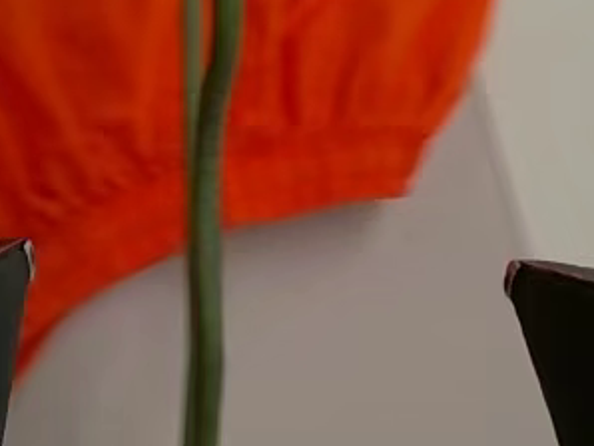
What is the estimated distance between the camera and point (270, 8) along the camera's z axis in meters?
0.295

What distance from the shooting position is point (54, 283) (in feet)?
0.840

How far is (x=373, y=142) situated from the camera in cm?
30.9

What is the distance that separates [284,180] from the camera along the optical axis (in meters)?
0.293
